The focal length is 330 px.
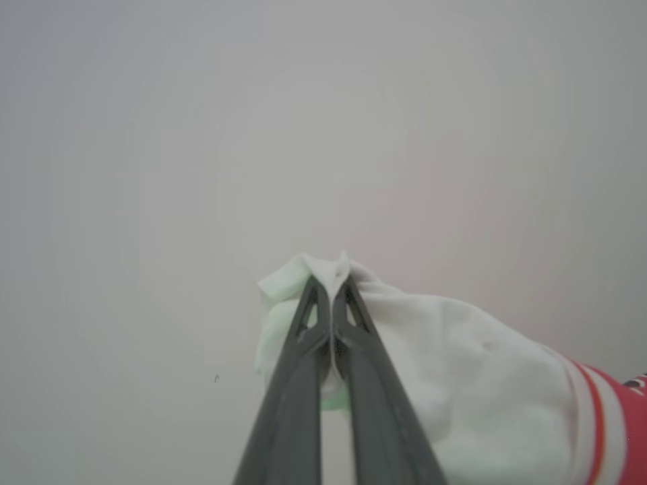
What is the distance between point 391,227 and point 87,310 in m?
0.355

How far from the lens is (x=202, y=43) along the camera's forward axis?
35.9 centimetres

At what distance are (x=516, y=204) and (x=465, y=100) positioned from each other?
0.490 ft

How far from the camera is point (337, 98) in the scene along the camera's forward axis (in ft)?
1.242

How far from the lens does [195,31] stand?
0.357 m

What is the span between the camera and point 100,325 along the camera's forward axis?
14.45 inches

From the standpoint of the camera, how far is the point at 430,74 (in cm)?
39.1

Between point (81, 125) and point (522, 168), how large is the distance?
1.713 ft

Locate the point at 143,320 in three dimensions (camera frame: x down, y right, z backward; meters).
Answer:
(0.087, -0.200, -0.374)

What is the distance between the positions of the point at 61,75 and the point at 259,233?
10.58 inches

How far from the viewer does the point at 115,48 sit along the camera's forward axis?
34.7 centimetres

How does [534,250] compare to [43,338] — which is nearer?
[43,338]

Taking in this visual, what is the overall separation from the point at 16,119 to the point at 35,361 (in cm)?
26.1

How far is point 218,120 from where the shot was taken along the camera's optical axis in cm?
36.6

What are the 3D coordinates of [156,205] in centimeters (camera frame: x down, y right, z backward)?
(-4.1, -18.4, -36.6)

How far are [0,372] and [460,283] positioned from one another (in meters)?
0.542

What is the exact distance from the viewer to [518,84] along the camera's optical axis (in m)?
0.401

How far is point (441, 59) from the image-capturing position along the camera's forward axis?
0.390 m

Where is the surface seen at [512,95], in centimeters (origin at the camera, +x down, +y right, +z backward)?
(-18.6, 23.9, -40.3)
